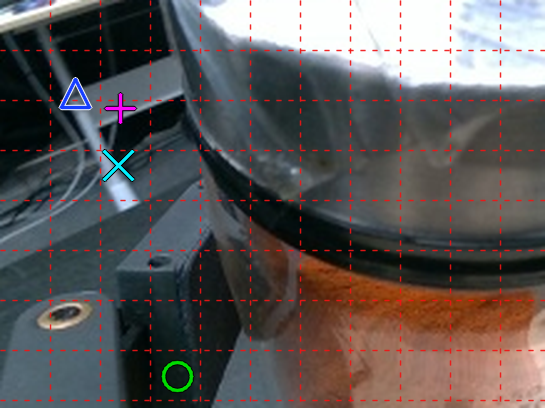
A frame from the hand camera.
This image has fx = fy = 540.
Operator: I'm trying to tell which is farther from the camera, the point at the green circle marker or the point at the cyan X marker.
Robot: The point at the cyan X marker.
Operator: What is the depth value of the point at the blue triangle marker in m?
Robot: Approx. 1.85 metres.
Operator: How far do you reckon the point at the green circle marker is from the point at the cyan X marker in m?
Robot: Approx. 2.17 metres.
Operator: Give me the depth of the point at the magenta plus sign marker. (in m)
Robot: Approx. 1.94 metres.
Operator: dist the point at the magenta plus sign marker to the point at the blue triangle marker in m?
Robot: Approx. 0.15 metres.
